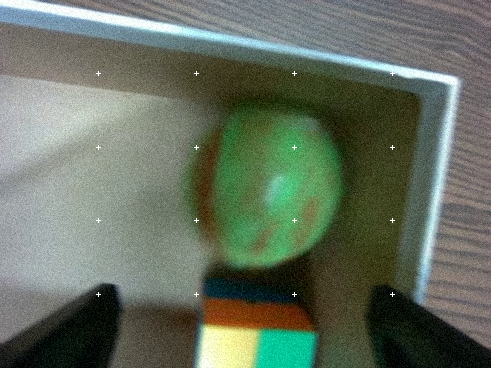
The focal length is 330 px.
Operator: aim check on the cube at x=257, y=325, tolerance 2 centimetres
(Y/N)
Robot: N
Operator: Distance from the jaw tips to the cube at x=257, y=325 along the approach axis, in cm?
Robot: Approximately 2.9 centimetres.
